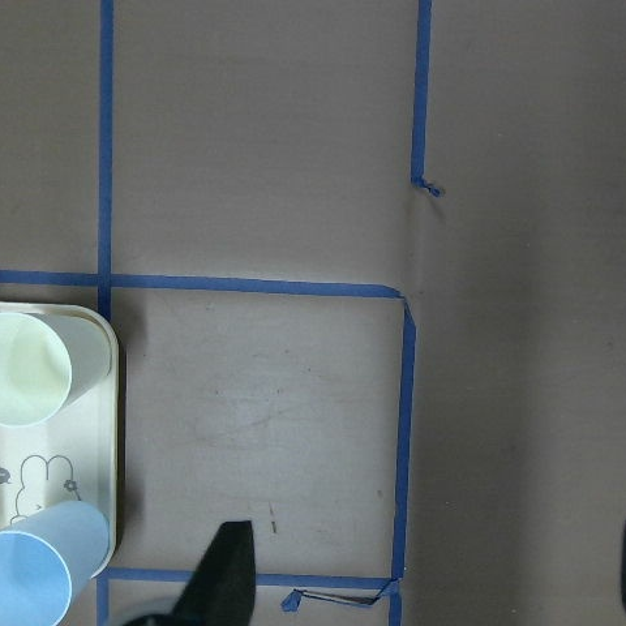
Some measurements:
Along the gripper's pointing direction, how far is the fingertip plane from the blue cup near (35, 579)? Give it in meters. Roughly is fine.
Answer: 0.28 m.
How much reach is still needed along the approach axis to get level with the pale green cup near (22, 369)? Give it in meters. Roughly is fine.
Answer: 0.29 m.
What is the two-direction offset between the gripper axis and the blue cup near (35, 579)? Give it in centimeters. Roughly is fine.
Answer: Left: 29 cm and down: 18 cm.
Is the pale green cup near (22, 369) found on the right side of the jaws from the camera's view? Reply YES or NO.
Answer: NO.
